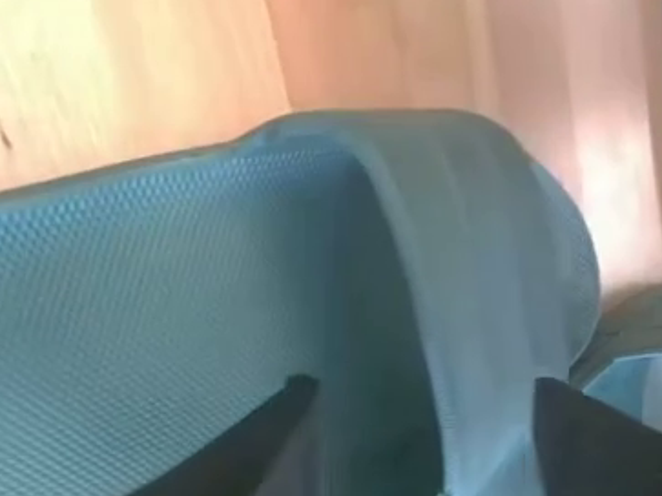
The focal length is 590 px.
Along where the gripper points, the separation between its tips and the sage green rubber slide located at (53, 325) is 0.9 inches.
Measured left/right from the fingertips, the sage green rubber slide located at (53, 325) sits 3.2 inches to the left.
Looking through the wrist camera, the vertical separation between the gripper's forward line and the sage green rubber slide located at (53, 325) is 0.3 inches up.
